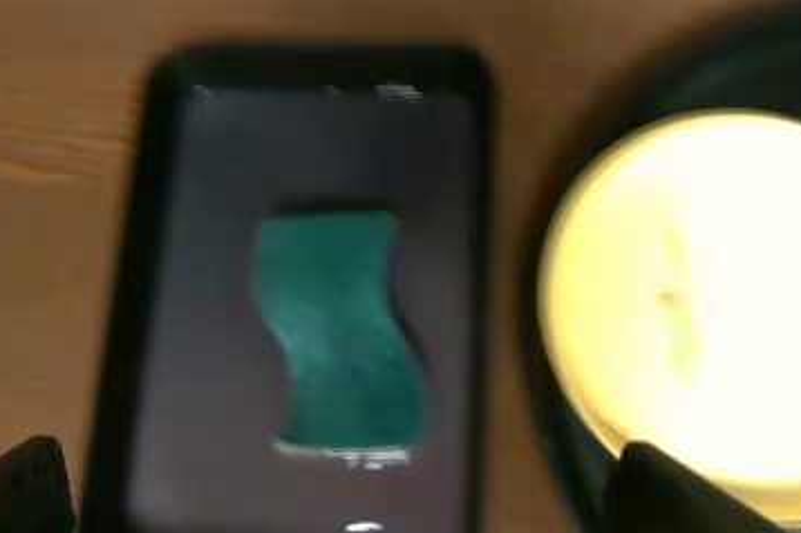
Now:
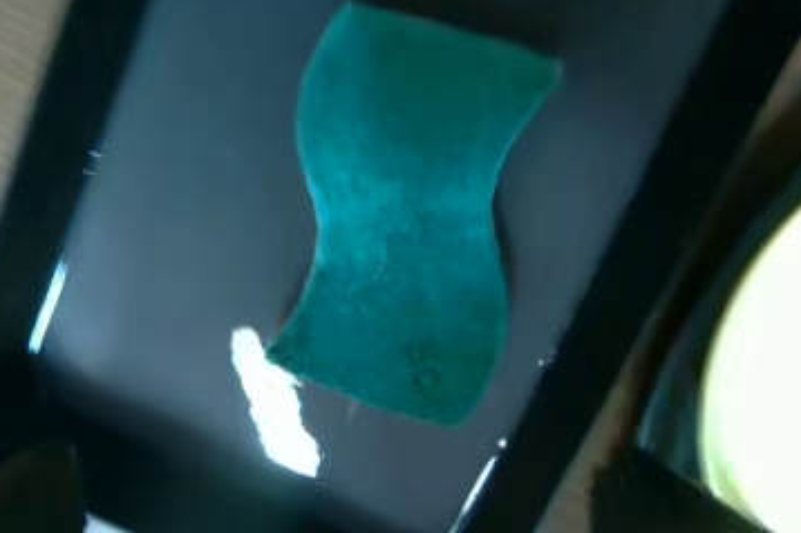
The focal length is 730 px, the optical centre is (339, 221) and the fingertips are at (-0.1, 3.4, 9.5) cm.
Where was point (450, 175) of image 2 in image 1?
[353, 293]
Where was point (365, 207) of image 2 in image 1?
[309, 326]
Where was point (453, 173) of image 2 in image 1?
[353, 291]
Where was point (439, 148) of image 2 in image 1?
[339, 278]
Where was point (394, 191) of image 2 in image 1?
[323, 311]
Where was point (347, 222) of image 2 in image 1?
[303, 340]
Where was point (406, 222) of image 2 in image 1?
[335, 328]
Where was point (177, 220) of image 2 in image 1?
[205, 387]
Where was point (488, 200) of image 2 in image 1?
[383, 301]
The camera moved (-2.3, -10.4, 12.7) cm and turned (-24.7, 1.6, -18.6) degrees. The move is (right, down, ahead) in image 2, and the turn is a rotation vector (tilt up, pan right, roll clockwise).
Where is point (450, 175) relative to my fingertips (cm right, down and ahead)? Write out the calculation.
Match in image 1: (353, 293)
Lens distortion: small
Without the rotation = (353, 293) rotated by (24.7, -1.6, 18.6) degrees = (361, -28)
Shift in y = -28 − 175 = -203 px
Pixels from centre = -28 − 221 = -249 px
Depth = (focal length × move down − pixels from centre × move ahead) / shift = (730 × (-10.4) − (-249) × 12.7) / (-203) = (-7592 − (-3162.3)) / (-203) = -4429.7 / (-203) = 21.8 cm
Right of the camera = (x − centre x) × depth / focal length = (450 − 339) × 21.8 / 730 = 3.3 cm
Down from the camera = (y − centre y) × depth / focal length = (175 − 221) × 21.8 / 730 = -1.4 cm
Offset = (right, down, depth) − fingertips = (3.3, -1.4, 21.8) − (-0.1, 3.4, 9.5) = (3.4, -4.8, 12.3) cm
If I closed now, would that point be between the fingertips? no
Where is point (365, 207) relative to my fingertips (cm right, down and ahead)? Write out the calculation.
Match in image 1: (309, 326)
Lens distortion: small
Without the rotation = (309, 326) rotated by (24.7, -1.6, 18.6) degrees = (307, -9)
Shift in y = -9 − 207 = -216 px
Pixels from centre = -9 − 221 = -230 px
Depth = (focal length × move down − pixels from centre × move ahead) / shift = (730 × (-10.4) − (-230) × 12.7) / (-216) = (-7592 − (-2921)) / (-216) = -4671 / (-216) = 21.6 cm
Right of the camera = (x − centre x) × depth / focal length = (365 − 339) × 21.6 / 730 = 0.8 cm
Down from the camera = (y − centre y) × depth / focal length = (207 − 221) × 21.6 / 730 = -0.4 cm
Offset = (right, down, depth) − fingertips = (0.8, -0.4, 21.6) − (-0.1, 3.4, 9.5) = (0.9, -3.8, 12.1) cm
If I closed now, would that point be between the fingertips? no
